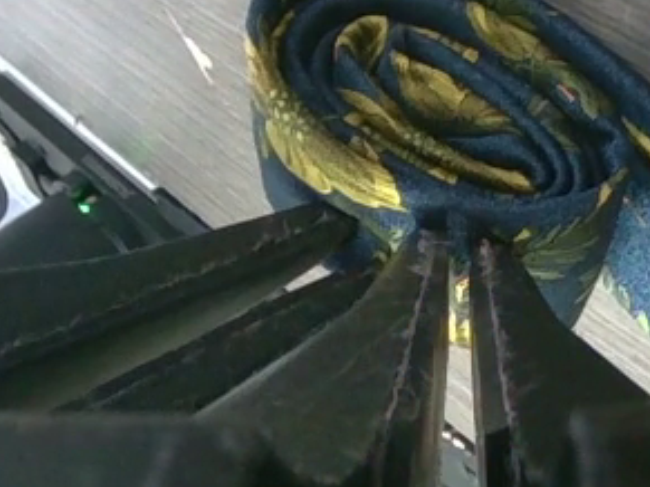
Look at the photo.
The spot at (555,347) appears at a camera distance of 0.095 metres.
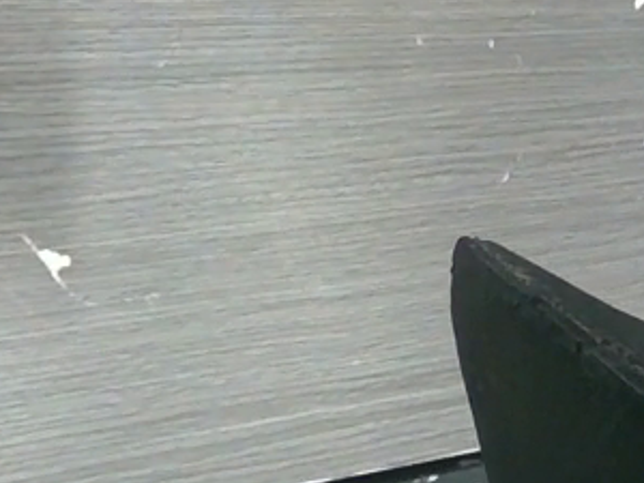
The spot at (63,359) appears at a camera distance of 0.328 metres.
